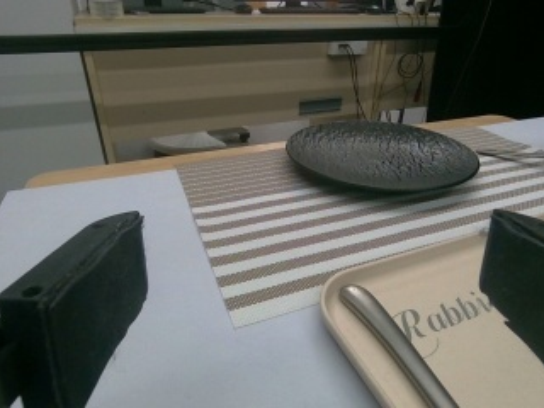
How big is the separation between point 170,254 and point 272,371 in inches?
4.95

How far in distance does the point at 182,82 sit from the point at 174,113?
11.9 cm

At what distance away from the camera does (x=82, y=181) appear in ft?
1.409

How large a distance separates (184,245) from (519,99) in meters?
1.526

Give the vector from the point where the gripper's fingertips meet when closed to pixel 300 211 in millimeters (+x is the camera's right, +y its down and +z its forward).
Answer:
(15, 0, 220)

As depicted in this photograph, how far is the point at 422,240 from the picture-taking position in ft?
0.961

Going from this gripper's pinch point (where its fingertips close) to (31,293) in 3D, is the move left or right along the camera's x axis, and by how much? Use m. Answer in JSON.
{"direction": "left", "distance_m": 0.048}

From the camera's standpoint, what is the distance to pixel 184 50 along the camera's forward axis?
4.273 ft

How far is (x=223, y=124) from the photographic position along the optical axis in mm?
1502

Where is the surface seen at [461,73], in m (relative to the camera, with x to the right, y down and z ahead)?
(0.717, -0.492, 1.385)

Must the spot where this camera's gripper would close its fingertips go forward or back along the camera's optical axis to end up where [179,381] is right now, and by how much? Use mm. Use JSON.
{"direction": "forward", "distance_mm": 72}

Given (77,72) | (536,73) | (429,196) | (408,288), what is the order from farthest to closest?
(536,73) > (77,72) > (429,196) > (408,288)

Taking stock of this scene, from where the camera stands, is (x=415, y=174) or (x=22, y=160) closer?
(x=415, y=174)

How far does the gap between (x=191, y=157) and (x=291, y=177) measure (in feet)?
0.574

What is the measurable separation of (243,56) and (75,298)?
1.452 meters

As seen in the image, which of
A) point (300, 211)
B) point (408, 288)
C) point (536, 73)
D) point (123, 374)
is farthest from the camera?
point (536, 73)

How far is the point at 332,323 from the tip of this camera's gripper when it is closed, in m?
0.108

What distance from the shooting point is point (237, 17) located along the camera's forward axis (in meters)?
1.284

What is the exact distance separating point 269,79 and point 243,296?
1.359 metres

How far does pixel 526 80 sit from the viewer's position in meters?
1.351

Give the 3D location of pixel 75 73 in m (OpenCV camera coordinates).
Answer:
(-0.642, -0.425, 1.197)

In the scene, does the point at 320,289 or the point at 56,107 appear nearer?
the point at 320,289

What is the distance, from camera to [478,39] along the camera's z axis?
132.2cm

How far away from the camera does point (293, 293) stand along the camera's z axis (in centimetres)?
24.1

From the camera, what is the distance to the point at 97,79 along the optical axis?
1.241m

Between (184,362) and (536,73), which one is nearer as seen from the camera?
(184,362)

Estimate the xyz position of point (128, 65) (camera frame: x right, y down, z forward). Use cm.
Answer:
(-49.1, -47.3, 125.3)
